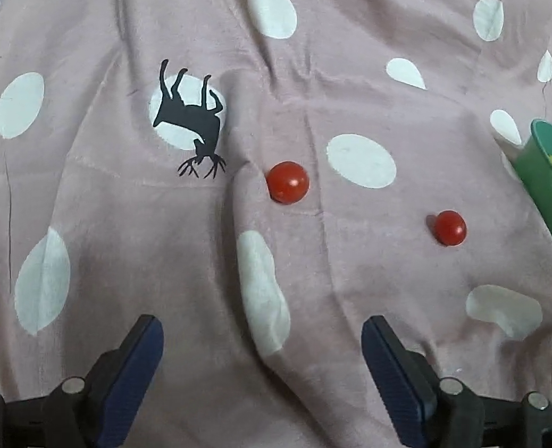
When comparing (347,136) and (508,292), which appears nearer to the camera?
(508,292)

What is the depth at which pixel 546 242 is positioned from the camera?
8.90 inches

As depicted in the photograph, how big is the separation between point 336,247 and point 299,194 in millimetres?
46

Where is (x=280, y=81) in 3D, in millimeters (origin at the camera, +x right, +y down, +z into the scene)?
(5, -142, 303)

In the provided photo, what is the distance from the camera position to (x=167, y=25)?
9.34 inches

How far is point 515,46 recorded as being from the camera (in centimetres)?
35.4

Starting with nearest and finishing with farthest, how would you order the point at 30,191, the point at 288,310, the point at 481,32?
the point at 288,310, the point at 30,191, the point at 481,32

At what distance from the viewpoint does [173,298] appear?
0.176 m

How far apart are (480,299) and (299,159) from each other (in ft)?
0.612

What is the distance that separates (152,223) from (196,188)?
0.045 meters

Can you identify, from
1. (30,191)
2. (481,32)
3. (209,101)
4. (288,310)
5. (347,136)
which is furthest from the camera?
(481,32)

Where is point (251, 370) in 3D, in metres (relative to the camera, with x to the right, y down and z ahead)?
(-0.012, 0.075, 0.156)

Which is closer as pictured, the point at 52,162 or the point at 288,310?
the point at 288,310

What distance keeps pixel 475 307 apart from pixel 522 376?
0.070m

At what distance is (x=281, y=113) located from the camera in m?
0.304

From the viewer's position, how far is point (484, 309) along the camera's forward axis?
0.196m

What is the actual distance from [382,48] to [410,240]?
26.6 centimetres

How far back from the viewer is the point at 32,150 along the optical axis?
21.5 centimetres

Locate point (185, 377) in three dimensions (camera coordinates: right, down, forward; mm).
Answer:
(-46, 78, 149)

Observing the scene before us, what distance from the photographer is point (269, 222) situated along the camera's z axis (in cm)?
19.7

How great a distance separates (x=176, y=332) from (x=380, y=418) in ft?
0.385

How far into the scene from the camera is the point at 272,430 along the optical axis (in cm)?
14.0

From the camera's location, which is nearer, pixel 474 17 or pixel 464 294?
pixel 464 294
